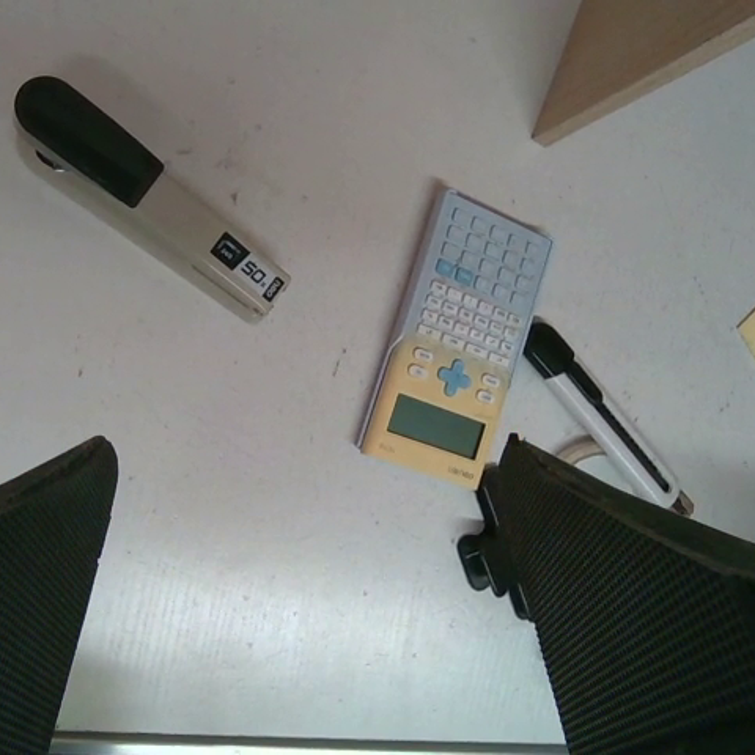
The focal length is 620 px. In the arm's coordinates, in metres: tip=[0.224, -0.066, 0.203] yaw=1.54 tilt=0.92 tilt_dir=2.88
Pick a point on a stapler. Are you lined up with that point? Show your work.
Stapler: pixel (148, 206)
Where the gripper would land if lowered vertically: (204, 412)
Offset right in the image ≈ -0.032 m
Offset up in the image ≈ 0.096 m
Image right, in the arm's axes = (cos(yaw), sin(yaw)) = (cos(1.54), sin(1.54)) = (0.031, 1.000)
Image up, in the arm's axes = (-sin(yaw), cos(yaw)) = (-1.000, 0.031)
Move = offset right · image right + offset up · image up = -0.032 · (0.031, 1.000) + 0.096 · (-1.000, 0.031) = (-0.097, -0.029) m
Target = tip + move = (0.224, -0.066) + (-0.097, -0.029) = (0.127, -0.095) m
Length of the move = √((-0.097)² + (-0.029)²) = 0.101 m
Lined up (within 0.02 m)? 0.101 ≥ 0.02, so no
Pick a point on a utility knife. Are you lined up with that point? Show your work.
Utility knife: pixel (604, 427)
Where the gripper would land if lowered vertically: (204, 412)
Offset right in the image ≈ 0.244 m
Offset up in the image ≈ -0.010 m
Image right, in the arm's axes = (cos(yaw), sin(yaw)) = (cos(1.54), sin(1.54)) = (0.031, 1.000)
Image up, in the arm's axes = (-sin(yaw), cos(yaw)) = (-1.000, 0.031)
Move = offset right · image right + offset up · image up = 0.244 · (0.031, 1.000) + (-0.010) · (-1.000, 0.031) = (0.018, 0.244) m
Target = tip + move = (0.224, -0.066) + (0.018, 0.244) = (0.242, 0.178) m
Length of the move = √(0.018² + 0.244²) = 0.245 m
Lined up (within 0.02 m)? 0.245 ≥ 0.02, so no
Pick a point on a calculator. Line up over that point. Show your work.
Calculator: pixel (455, 362)
Where the gripper would land if lowered vertically: (204, 412)
Offset right in the image ≈ 0.141 m
Offset up in the image ≈ 0.028 m
Image right, in the arm's axes = (cos(yaw), sin(yaw)) = (cos(1.54), sin(1.54)) = (0.031, 1.000)
Image up, in the arm's axes = (-sin(yaw), cos(yaw)) = (-1.000, 0.031)
Move = offset right · image right + offset up · image up = 0.141 · (0.031, 1.000) + 0.028 · (-1.000, 0.031) = (-0.024, 0.142) m
Target = tip + move = (0.224, -0.066) + (-0.024, 0.142) = (0.200, 0.076) m
Length of the move = √((-0.024)² + 0.142²) = 0.144 m
Lined up already (within 0.02 m)? 0.144 ≥ 0.02, so no
